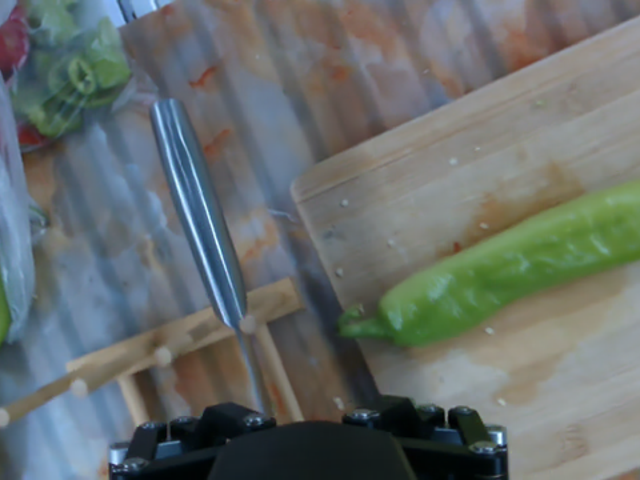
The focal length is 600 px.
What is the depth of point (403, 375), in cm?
36.4
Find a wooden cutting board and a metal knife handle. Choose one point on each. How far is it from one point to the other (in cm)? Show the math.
Wooden cutting board: at (598, 367), depth: about 35.0 cm
Metal knife handle: at (183, 159), depth: about 29.5 cm
Offset across the image: about 25.5 cm
Depth offset = 35.0 - 29.5 = 5.5 cm
Total distance = sqrt(offset across the image^2 + depth offset^2) = sqrt(25.5^2 + 5.5^2) = 26.1 cm
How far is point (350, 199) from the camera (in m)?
0.367
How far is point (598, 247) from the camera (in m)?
0.328
